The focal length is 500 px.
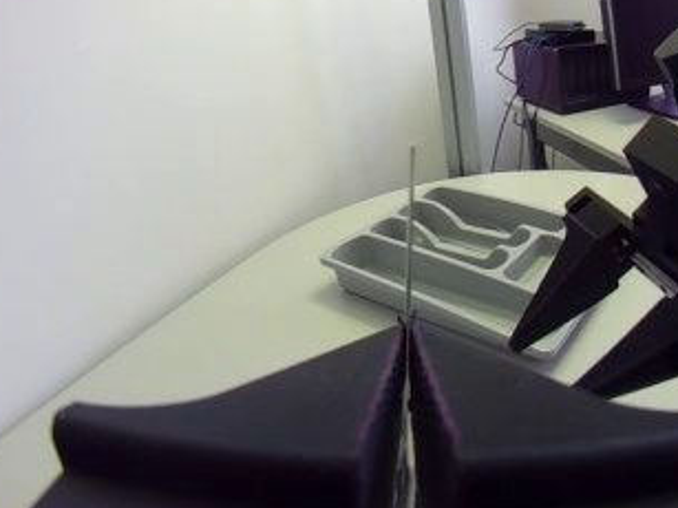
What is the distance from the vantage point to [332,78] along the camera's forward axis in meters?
1.007

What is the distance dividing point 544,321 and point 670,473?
23.5cm

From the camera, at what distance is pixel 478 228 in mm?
806

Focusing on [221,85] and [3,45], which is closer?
[3,45]

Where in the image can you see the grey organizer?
[449,252]

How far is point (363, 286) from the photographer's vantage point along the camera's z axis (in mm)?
683

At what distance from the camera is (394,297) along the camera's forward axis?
639mm

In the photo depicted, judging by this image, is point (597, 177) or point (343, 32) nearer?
point (597, 177)

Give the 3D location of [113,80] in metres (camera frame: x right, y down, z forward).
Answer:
(-0.339, -0.243, 0.653)

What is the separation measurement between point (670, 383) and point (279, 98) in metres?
0.792

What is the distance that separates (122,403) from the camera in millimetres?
597

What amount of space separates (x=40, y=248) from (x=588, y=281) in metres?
0.660

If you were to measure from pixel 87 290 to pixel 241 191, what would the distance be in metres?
0.332

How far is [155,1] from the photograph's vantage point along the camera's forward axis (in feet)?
2.200

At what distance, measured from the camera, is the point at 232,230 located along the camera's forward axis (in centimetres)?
87.8

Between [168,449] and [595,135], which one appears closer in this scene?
[168,449]

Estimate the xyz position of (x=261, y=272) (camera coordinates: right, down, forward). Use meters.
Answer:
(-0.129, 0.032, 0.831)

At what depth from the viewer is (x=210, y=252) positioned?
848mm
